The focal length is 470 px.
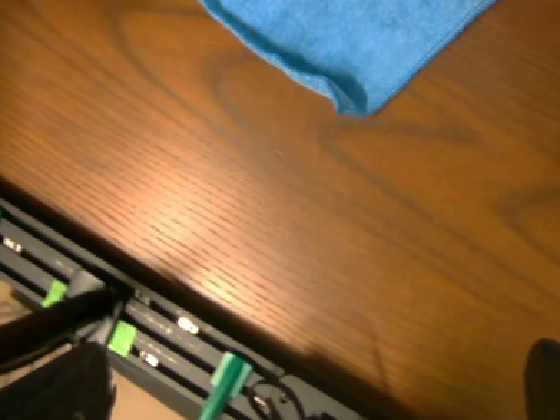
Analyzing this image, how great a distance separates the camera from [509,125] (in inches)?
12.00

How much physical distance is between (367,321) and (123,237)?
0.201 meters

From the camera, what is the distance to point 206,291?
0.366 m

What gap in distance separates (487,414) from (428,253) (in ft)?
0.406

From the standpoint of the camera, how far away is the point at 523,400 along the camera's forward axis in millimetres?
316

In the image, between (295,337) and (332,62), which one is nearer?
(332,62)

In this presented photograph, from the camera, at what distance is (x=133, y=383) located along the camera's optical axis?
37.4 centimetres

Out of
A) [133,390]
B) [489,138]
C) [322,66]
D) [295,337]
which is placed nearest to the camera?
[489,138]

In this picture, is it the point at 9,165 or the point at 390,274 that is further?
the point at 9,165

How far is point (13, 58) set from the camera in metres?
0.389

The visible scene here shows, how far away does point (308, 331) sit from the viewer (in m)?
0.349

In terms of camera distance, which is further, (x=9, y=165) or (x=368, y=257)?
(x=9, y=165)

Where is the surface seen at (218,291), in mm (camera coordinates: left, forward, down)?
(47, 364, 63)

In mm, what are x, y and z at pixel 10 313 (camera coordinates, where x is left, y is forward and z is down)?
(225, 403, 86)

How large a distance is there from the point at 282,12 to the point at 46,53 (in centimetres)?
19.6

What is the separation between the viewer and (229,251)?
0.359 m

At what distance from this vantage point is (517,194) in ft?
1.006

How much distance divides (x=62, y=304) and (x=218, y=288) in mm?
108

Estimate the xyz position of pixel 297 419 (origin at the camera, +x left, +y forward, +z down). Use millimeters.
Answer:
(-13, 327, 147)

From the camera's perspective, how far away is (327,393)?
0.323 metres

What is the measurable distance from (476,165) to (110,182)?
0.277 meters

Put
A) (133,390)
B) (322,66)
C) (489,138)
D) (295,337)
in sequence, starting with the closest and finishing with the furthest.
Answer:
(489,138), (322,66), (295,337), (133,390)

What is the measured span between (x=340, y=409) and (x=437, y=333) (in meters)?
0.087
